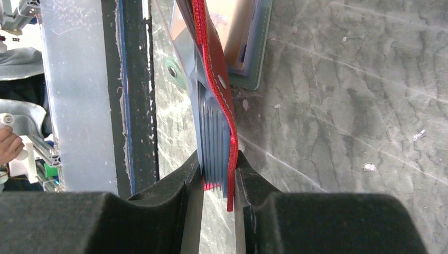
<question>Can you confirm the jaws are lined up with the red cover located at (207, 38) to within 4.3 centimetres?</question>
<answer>No</answer>
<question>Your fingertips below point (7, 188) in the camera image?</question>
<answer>No</answer>
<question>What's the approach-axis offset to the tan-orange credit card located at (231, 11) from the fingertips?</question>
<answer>About 93 millimetres</answer>
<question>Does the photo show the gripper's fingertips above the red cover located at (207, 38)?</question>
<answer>No</answer>
